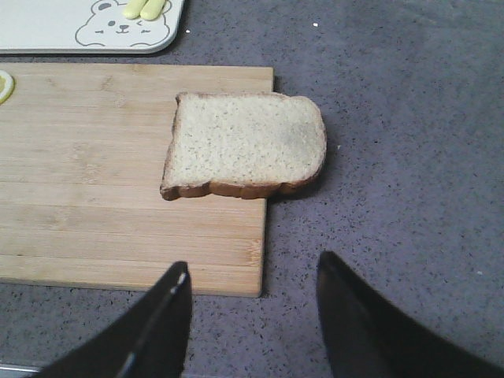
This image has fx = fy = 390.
Before I do anything, I need to know how wide the bread at (249, 146) is. No need to be exact. 0.14 m
